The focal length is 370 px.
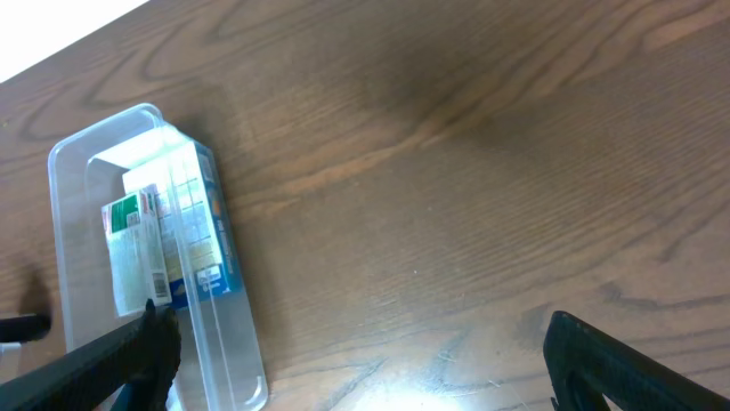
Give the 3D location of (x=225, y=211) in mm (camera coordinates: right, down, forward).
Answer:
(-151, 9, 410)

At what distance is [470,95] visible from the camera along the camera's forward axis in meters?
0.373

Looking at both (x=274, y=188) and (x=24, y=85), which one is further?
(x=24, y=85)

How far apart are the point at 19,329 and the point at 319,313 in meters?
0.354

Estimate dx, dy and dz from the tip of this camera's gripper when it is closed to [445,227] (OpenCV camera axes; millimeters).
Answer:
(81, -12, 263)

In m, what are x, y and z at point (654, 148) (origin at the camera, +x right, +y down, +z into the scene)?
(0.261, -0.049, 0.326)

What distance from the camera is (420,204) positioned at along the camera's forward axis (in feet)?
1.204

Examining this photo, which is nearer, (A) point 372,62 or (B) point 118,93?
(A) point 372,62

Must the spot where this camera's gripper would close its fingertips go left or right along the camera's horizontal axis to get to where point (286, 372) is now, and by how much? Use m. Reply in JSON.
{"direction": "left", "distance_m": 0.075}

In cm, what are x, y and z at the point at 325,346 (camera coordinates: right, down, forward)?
(-3.6, 14.1, 36.6)

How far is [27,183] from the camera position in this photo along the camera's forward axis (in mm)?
496

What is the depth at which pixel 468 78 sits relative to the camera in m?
0.377

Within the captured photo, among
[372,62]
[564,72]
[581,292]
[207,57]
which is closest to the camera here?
[581,292]

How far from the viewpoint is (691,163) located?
12.50 inches

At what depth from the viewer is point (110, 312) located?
36.8 cm

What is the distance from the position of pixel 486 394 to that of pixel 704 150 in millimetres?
285

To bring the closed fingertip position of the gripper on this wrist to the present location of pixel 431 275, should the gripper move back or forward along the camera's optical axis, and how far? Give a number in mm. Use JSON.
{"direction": "forward", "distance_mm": 259}

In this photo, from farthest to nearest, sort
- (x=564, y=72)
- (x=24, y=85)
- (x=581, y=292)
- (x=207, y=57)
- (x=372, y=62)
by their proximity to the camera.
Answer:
1. (x=24, y=85)
2. (x=207, y=57)
3. (x=372, y=62)
4. (x=564, y=72)
5. (x=581, y=292)

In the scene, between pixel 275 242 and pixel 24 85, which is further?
pixel 24 85

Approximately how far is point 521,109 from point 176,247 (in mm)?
375

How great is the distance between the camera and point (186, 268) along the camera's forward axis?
0.372m

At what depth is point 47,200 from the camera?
19.03 inches

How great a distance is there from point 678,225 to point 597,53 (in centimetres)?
17.3

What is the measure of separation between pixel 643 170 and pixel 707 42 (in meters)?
0.130

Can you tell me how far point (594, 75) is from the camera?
348 mm

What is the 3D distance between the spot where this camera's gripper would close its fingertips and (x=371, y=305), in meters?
0.275

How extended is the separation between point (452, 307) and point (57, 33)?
2.055 feet
